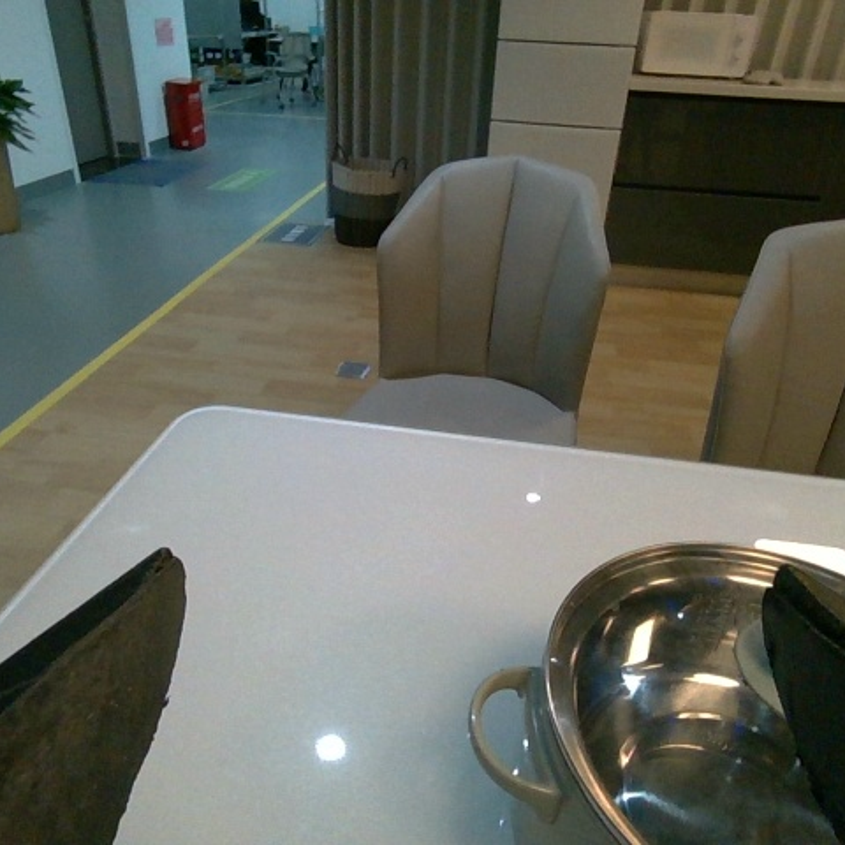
left or right from the jaws to the pot at pixel (x=652, y=747) ... right
the pot at pixel (x=652, y=747) ahead of fingertips along the tool axis ... 19 centimetres
